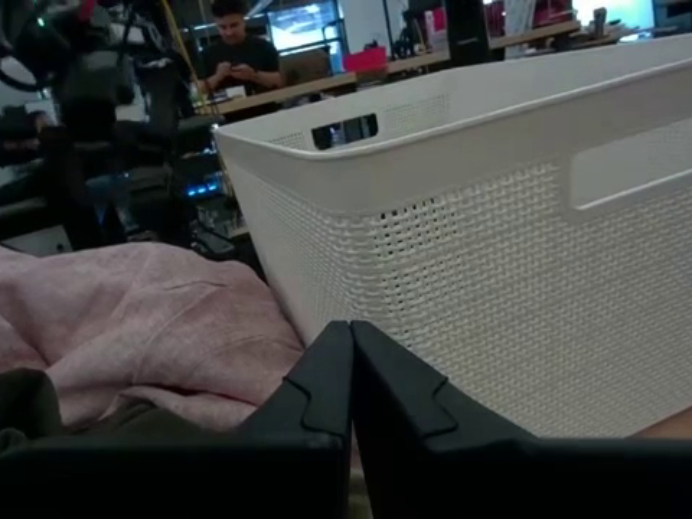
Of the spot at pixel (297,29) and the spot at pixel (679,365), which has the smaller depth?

spot at pixel (679,365)

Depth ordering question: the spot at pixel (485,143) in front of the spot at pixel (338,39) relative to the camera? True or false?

True.

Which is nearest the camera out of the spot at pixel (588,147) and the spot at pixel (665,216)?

spot at pixel (588,147)

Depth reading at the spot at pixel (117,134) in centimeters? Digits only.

51.8

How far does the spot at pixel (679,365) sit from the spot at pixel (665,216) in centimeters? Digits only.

10.1

